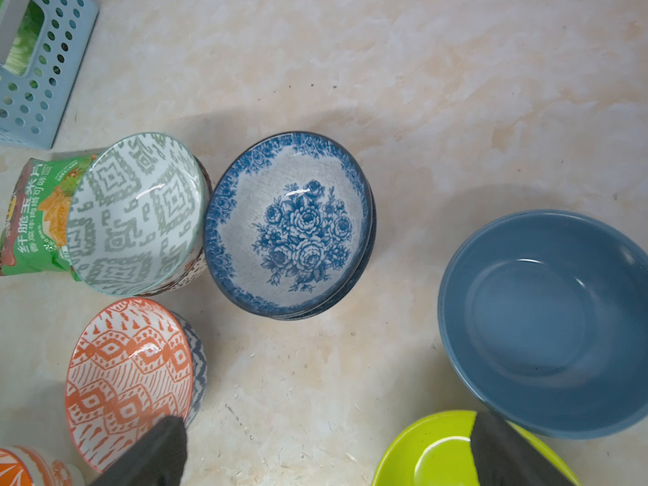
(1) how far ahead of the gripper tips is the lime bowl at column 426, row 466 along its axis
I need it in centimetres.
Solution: The lime bowl at column 426, row 466 is 5.5 centimetres ahead.
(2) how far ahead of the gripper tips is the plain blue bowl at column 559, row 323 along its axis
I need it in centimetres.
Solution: The plain blue bowl at column 559, row 323 is 9.4 centimetres ahead.
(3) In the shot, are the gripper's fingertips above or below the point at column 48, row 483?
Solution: The gripper's fingertips appear above the point at column 48, row 483 in the shot.
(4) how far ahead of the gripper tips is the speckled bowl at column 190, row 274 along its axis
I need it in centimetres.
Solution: The speckled bowl at column 190, row 274 is 12.6 centimetres ahead.
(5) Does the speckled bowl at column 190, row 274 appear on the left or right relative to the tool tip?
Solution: Left.
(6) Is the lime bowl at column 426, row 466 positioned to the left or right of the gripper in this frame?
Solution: The lime bowl at column 426, row 466? right.
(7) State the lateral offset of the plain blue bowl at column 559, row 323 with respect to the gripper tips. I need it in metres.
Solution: Around 0.150 metres to the right.
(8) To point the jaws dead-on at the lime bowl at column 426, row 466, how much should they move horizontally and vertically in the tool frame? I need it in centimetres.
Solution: To line the gripper up with the lime bowl at column 426, row 466 in its own frame, it should move 6.5 centimetres to the right and 12.4 centimetres down.
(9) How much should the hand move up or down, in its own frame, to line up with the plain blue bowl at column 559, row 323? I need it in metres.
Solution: It's 0.046 metres down in the gripper's frame.
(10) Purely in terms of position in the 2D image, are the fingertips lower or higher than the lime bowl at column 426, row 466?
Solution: The fingertips are higher in the 2D image.
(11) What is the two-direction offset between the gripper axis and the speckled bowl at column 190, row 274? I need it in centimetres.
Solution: You'd move 9.9 centimetres to the left and 3.4 centimetres down.
